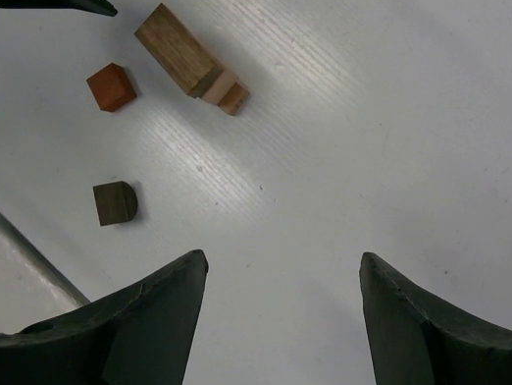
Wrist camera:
The width across the dark brown wooden cube at <116, 198> works out to 0.034 m.
A grasp on the reddish-orange wooden cube at <112, 86> requires a jaw opening of about 0.031 m.
